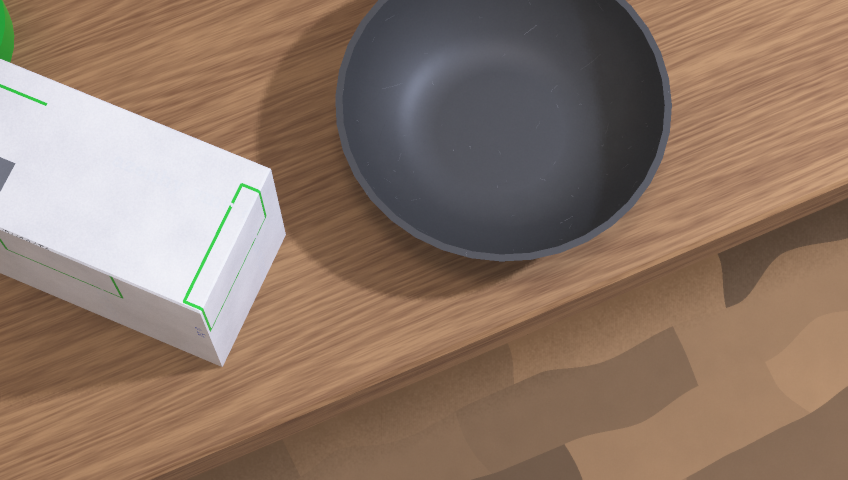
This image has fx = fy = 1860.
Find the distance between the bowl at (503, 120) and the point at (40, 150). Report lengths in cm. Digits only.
20.4
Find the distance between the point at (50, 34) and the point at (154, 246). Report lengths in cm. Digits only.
16.3
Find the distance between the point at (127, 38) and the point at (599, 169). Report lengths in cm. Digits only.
21.8
